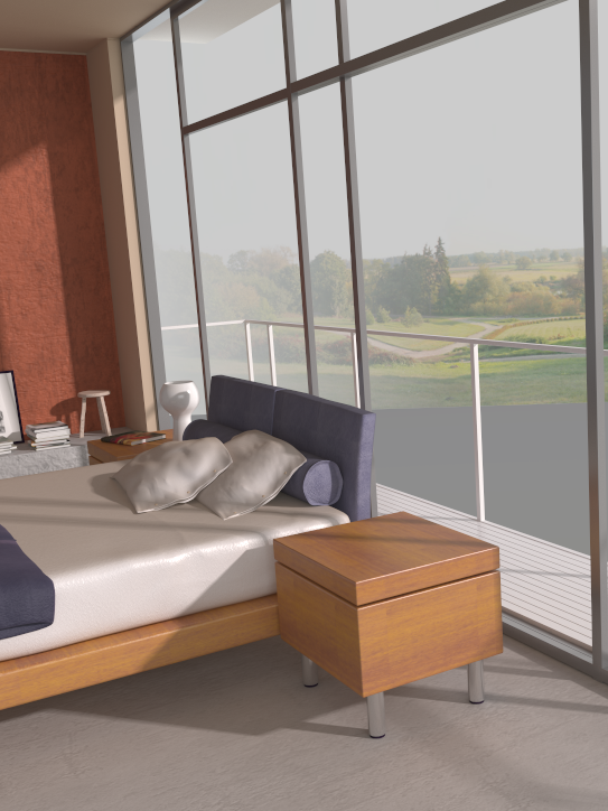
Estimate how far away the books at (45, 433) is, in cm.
738.1
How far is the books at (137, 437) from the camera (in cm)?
576.4
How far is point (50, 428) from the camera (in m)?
7.367
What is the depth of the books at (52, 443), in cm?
740.1
